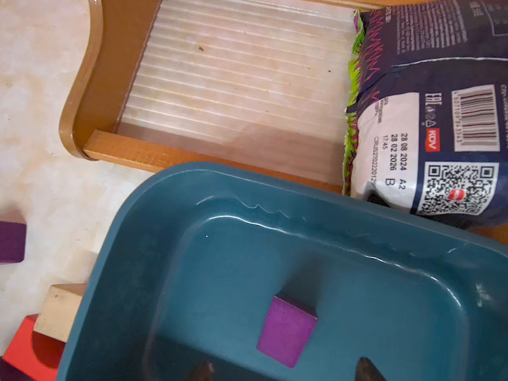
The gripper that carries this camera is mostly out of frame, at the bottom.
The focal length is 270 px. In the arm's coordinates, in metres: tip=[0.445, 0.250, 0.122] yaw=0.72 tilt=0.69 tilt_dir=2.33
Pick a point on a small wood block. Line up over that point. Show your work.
Small wood block: pixel (34, 351)
Going straight down, the gripper lands at: (284, 337)
Offset right in the image ≈ -0.164 m
Offset up in the image ≈ -0.012 m
Image right, in the arm's axes = (cos(yaw), sin(yaw)) = (cos(0.72), sin(0.72)) = (0.752, 0.659)
Image up, in the arm's axes = (-sin(yaw), cos(yaw)) = (-0.659, 0.752)
Move = offset right · image right + offset up · image up = -0.164 · (0.752, 0.659) + (-0.012) · (-0.659, 0.752) = (-0.115, -0.117) m
Target = tip + move = (0.445, 0.250) + (-0.115, -0.117) = (0.330, 0.133) m
Distance to move = √((-0.115)² + (-0.117)²) = 0.164 m
Already lined up (within 0.02 m)? 0.164 ≥ 0.02, so no
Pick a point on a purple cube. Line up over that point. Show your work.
Purple cube: pixel (290, 323)
Going straight down, the gripper lands at: (284, 337)
Offset right in the image ≈ 0.004 m
Offset up in the image ≈ 0.009 m
Image right, in the arm's axes = (cos(yaw), sin(yaw)) = (cos(0.72), sin(0.72)) = (0.752, 0.659)
Image up, in the arm's axes = (-sin(yaw), cos(yaw)) = (-0.659, 0.752)
Move = offset right · image right + offset up · image up = 0.004 · (0.752, 0.659) + 0.009 · (-0.659, 0.752) = (-0.003, 0.009) m
Target = tip + move = (0.445, 0.250) + (-0.003, 0.009) = (0.442, 0.259) m
Distance to move = √((-0.003)² + 0.009²) = 0.009 m
Already lined up (within 0.02 m)? 0.009 < 0.02, so yes
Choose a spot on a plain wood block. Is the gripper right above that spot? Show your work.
Plain wood block: pixel (63, 299)
Going straight down, the gripper lands at: (284, 337)
Offset right in the image ≈ -0.147 m
Offset up in the image ≈ 0.019 m
Image right, in the arm's axes = (cos(yaw), sin(yaw)) = (cos(0.72), sin(0.72)) = (0.752, 0.659)
Image up, in the arm's axes = (-sin(yaw), cos(yaw)) = (-0.659, 0.752)
Move = offset right · image right + offset up · image up = -0.147 · (0.752, 0.659) + 0.019 · (-0.659, 0.752) = (-0.123, -0.083) m
Target = tip + move = (0.445, 0.250) + (-0.123, -0.083) = (0.322, 0.167) m
Distance to move = √((-0.123)² + (-0.083)²) = 0.148 m
Lined up (within 0.02 m)? 0.148 ≥ 0.02, so no
